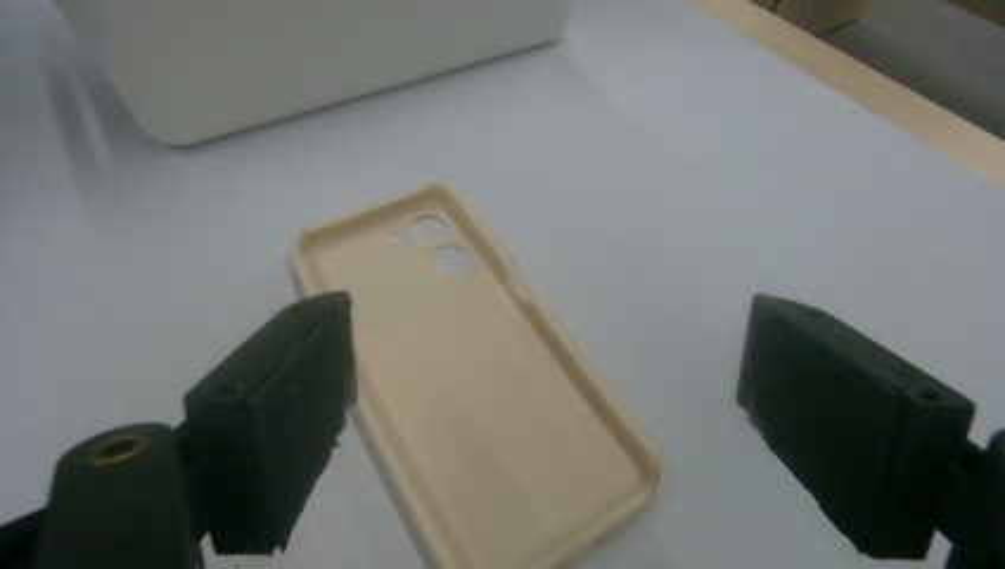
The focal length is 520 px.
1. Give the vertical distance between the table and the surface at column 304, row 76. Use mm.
Its height is 26 mm.
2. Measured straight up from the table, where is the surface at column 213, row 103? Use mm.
It's 24 mm up.
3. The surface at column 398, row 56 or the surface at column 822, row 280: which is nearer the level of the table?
The surface at column 822, row 280 is lower.
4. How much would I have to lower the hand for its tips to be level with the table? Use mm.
I'd estimate 91 mm.
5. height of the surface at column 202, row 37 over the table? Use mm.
Its height is 57 mm.
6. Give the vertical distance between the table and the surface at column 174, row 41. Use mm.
It's 57 mm up.
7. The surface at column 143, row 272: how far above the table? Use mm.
Its height is 0 mm.
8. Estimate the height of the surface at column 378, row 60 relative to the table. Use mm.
It's 24 mm up.
